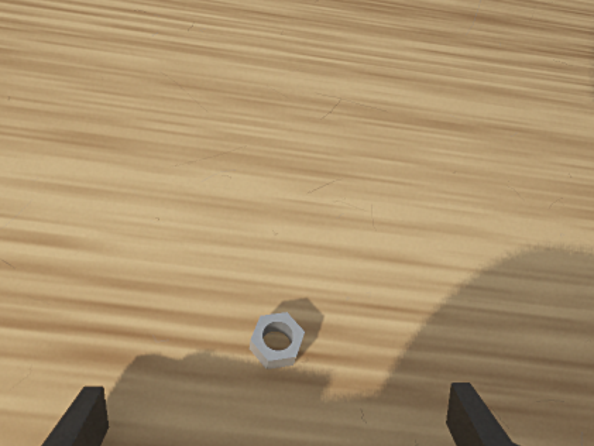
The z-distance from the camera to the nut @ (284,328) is 17.6 cm.
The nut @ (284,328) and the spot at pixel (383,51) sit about 17.4 cm from each other.
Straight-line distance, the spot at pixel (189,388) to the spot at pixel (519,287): 13.2 cm.
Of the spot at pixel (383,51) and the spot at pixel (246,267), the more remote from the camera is the spot at pixel (383,51).
